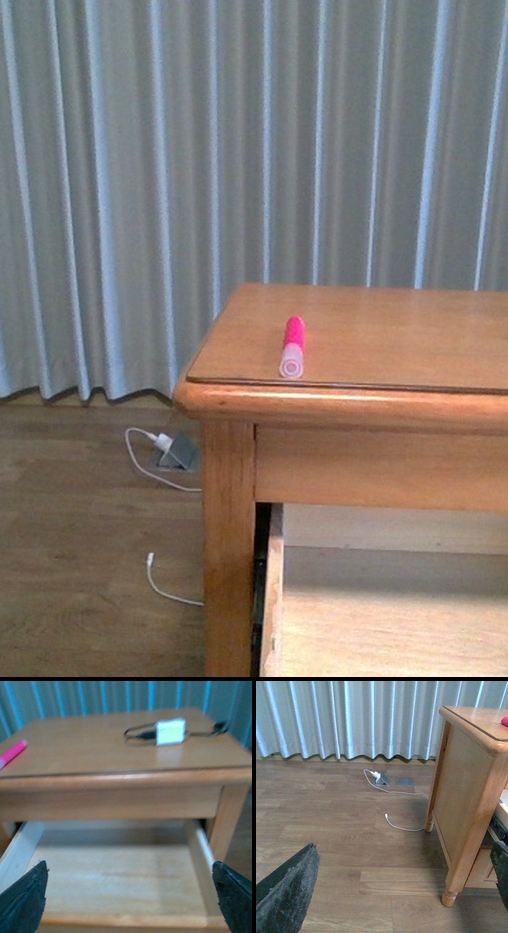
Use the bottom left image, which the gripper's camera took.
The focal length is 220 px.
the drawer seen at [113, 875] along-axis offset from the gripper tips: 23.2 cm
Vertical TCP aim correction toward the drawer seen at [113, 875] (wrist cam): Down
